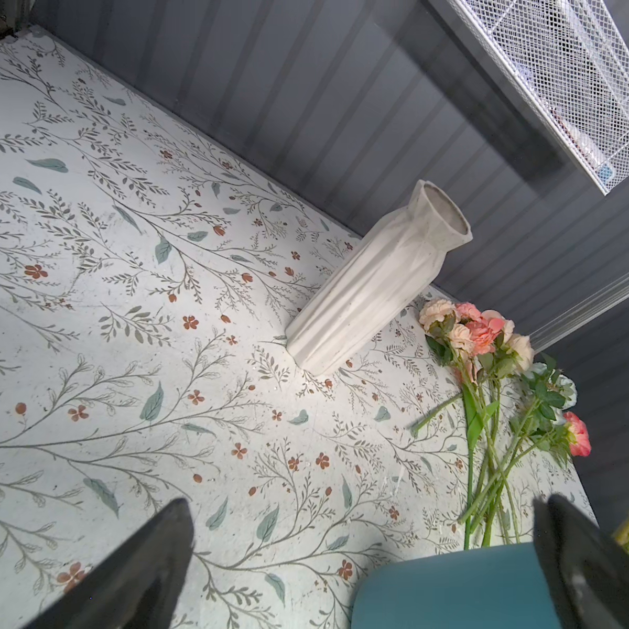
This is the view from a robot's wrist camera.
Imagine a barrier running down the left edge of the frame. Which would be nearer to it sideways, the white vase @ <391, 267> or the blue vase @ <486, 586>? the white vase
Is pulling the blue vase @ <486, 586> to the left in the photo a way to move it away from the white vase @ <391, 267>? no
